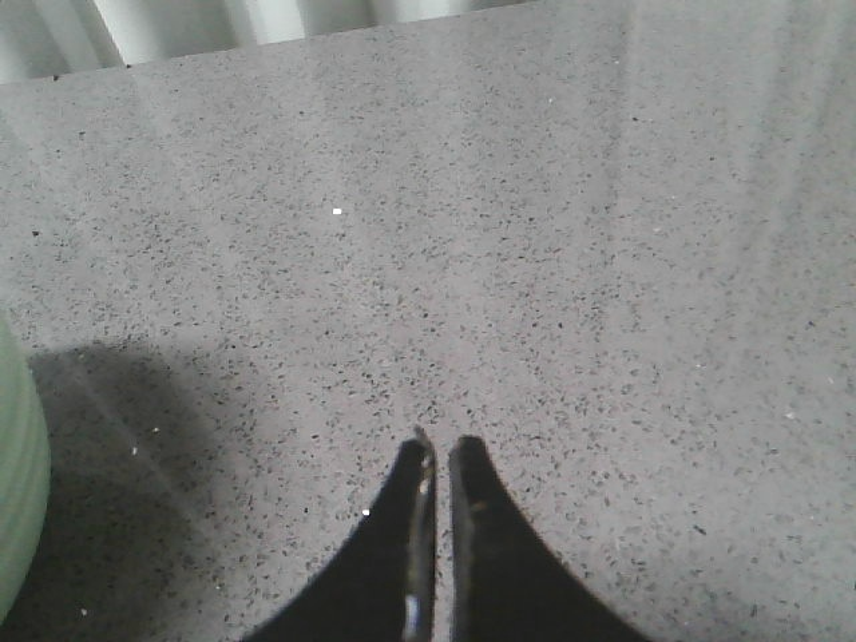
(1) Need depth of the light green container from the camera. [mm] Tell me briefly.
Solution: Roughly 206 mm.
